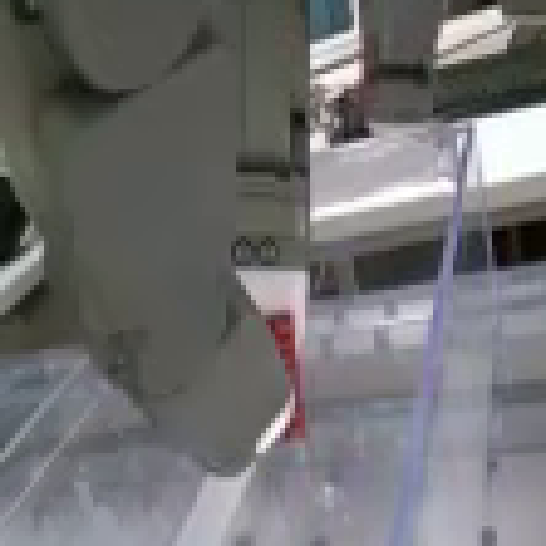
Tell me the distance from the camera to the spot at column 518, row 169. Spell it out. fifty-six centimetres
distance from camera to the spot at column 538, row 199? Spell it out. fifty-four centimetres
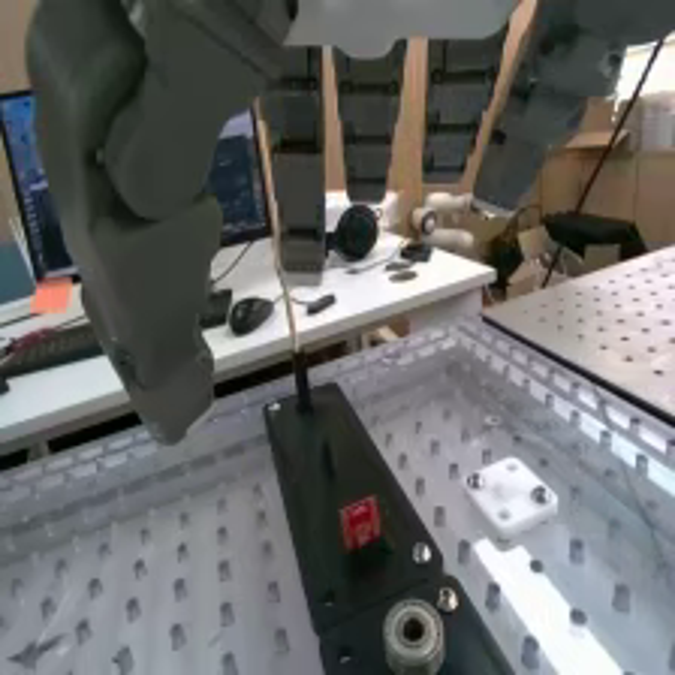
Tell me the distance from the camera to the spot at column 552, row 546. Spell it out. twenty-one centimetres
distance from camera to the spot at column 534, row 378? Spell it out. thirty-four centimetres
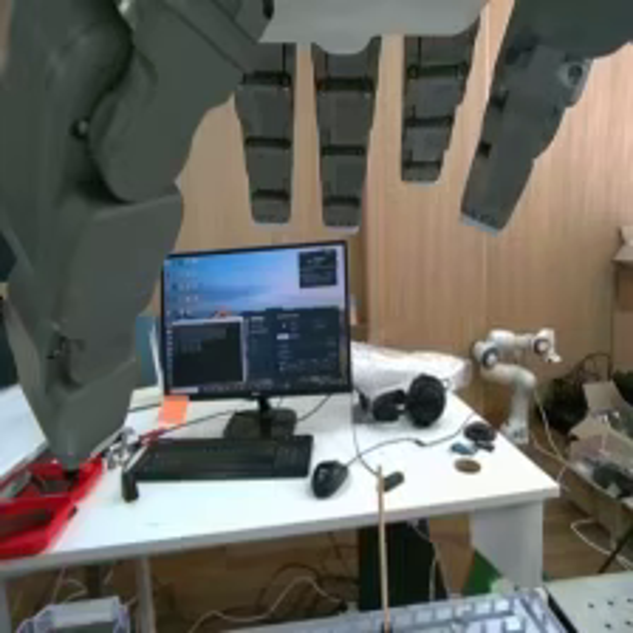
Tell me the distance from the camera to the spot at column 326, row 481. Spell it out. eighty-one centimetres
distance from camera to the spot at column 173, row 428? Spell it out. one hundred fourteen centimetres
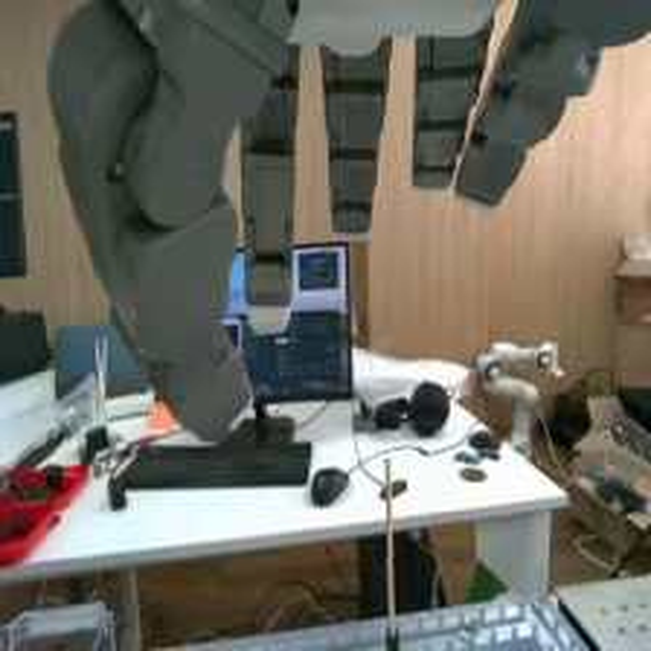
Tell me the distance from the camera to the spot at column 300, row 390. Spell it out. one hundred six centimetres
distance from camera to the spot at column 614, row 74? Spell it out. two hundred eighty-one centimetres
